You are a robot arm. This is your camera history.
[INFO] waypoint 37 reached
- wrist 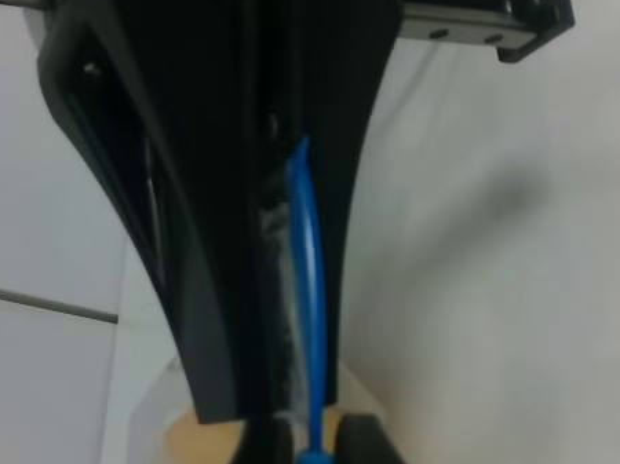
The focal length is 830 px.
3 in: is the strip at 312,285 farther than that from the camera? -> Yes
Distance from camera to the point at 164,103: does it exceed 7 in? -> No
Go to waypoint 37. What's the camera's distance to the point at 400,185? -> 13.8 in
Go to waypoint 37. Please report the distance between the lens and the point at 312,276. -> 5.4 in
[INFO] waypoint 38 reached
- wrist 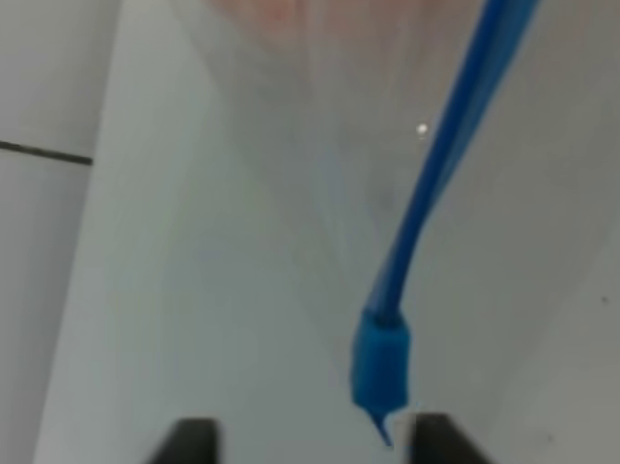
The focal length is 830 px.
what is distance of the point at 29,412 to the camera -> 13.4 in
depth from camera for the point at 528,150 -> 9.6 in
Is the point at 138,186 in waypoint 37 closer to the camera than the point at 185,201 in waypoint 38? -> Yes
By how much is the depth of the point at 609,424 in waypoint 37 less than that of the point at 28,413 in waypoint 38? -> 4.1 in
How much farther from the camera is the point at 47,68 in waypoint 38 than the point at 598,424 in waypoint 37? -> 3.7 in
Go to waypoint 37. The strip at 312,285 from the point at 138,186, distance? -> 1.9 in
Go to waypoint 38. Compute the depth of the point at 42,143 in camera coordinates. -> 13.2 in
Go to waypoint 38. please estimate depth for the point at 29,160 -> 13.2 in
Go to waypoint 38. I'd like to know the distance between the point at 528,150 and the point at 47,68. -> 7.6 in
